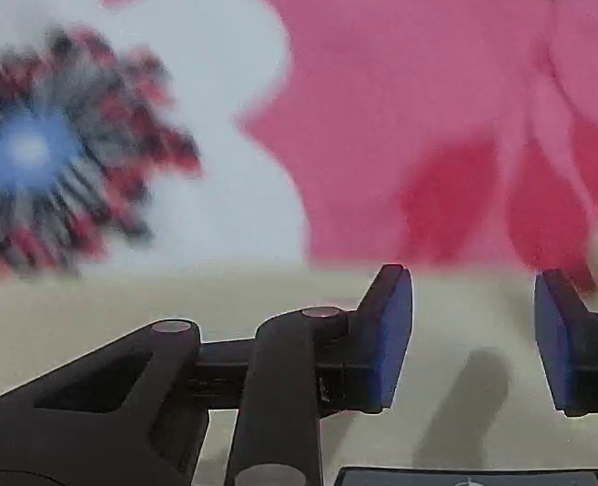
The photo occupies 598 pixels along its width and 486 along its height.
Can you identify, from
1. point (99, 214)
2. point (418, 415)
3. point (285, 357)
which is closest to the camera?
point (285, 357)

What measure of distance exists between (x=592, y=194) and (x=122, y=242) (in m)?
0.18

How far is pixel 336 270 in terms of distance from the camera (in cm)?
22.6

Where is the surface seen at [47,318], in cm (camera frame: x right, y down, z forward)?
(-8.3, 2.7, 21.3)

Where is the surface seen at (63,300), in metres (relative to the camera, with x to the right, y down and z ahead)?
(-0.079, 0.021, 0.217)

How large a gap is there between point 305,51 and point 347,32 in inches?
0.98

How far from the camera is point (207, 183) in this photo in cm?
25.2

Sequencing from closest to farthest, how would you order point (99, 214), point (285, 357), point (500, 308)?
point (285, 357)
point (500, 308)
point (99, 214)

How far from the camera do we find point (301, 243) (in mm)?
237

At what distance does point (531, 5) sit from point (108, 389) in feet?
1.01

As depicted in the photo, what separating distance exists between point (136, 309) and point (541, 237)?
0.477ft

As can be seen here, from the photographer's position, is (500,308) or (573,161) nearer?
(500,308)

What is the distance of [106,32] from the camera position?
29.7 cm

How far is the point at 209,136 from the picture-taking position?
265mm

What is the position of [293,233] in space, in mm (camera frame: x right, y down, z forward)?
(-2, -3, 240)

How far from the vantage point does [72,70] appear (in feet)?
0.93

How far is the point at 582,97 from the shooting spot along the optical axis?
283 mm

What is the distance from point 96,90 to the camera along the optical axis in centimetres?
27.6

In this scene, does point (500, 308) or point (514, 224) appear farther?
point (514, 224)

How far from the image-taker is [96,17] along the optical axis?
11.91 inches

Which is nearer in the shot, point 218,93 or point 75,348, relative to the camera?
point 75,348

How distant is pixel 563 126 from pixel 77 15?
0.23m

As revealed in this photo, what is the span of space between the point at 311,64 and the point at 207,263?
0.11 m
